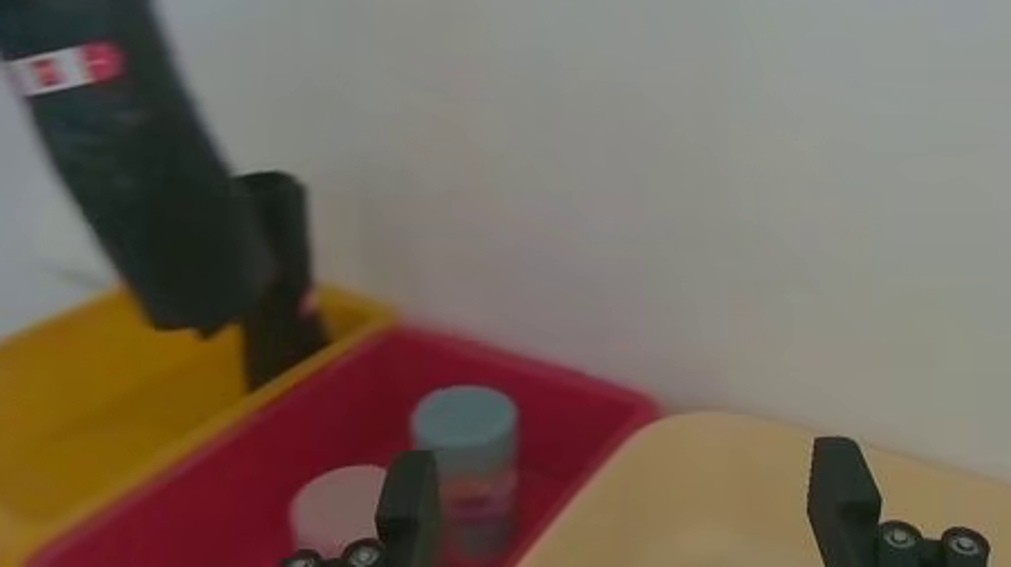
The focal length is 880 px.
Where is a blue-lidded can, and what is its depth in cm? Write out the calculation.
Pixel: (467, 424)
Opposite edges: (464, 386), (464, 561)
Size in pixels = 561 - 386 = 175 px
Physical size ≈ 8.5 cm
Depth = focal length · physical size / size in pixels = 880 · 8.5 / 175 = 42.7 cm
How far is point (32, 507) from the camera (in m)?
0.47
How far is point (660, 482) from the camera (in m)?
0.44
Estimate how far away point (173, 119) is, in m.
0.28
